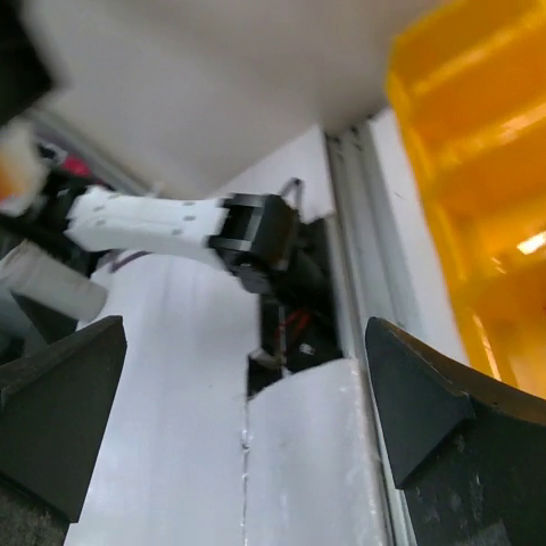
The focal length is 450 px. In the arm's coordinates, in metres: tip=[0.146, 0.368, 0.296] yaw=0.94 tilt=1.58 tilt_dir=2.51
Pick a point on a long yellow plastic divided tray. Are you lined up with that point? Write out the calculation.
Long yellow plastic divided tray: at (503, 88)
Spot straight below the gripper: (497, 498)
Offset right in the picture ≈ 0.137 m
Offset up in the picture ≈ 0.359 m
Picture right, in the arm's axes = (cos(yaw), sin(yaw)) = (cos(0.94), sin(0.94)) = (0.590, 0.808)
Picture up, in the arm's axes = (-sin(yaw), cos(yaw)) = (-0.808, 0.590)
Move = offset right × picture right + offset up × picture up = 0.137 × (0.590, 0.808) + 0.359 × (-0.808, 0.590) = (-0.209, 0.323) m
Target = tip + move = (0.146, 0.368) + (-0.209, 0.323) = (-0.063, 0.691) m
Length of the move = √((-0.209)² + 0.323²) = 0.385 m
Lined up (within 0.02 m)? 0.385 ≥ 0.02, so no
